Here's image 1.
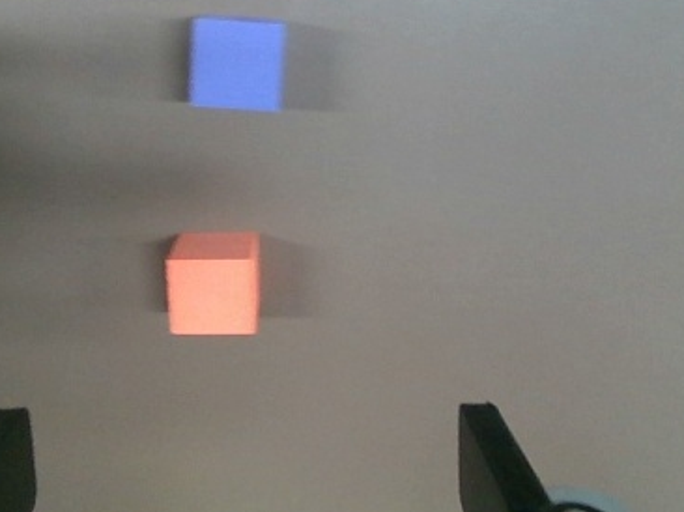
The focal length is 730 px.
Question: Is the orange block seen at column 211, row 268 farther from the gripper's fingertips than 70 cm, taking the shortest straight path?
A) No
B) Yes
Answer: A) No

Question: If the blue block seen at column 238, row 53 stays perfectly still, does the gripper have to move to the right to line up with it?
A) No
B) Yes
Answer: A) No

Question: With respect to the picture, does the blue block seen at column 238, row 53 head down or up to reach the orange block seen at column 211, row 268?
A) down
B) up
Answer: A) down

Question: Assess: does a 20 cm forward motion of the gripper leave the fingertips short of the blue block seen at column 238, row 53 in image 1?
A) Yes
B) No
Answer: A) Yes

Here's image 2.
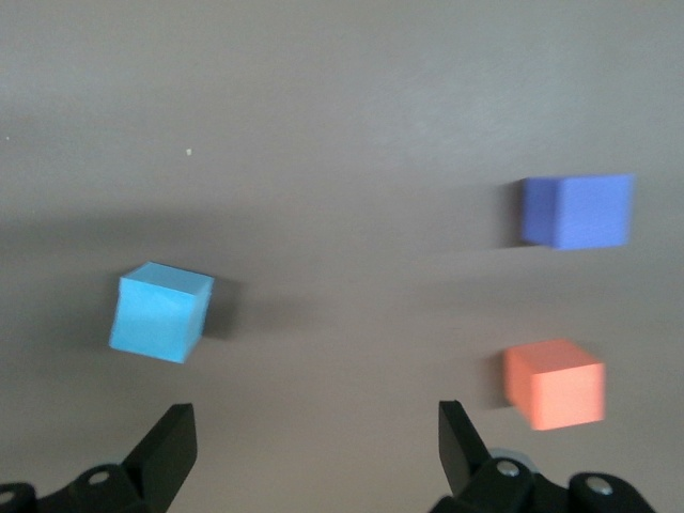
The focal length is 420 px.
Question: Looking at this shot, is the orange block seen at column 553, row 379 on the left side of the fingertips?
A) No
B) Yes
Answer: A) No

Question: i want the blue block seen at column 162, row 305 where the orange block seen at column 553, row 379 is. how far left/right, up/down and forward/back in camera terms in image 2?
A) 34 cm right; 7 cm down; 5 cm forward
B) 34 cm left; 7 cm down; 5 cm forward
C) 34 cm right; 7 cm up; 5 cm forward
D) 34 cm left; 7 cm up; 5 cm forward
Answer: A) 34 cm right; 7 cm down; 5 cm forward

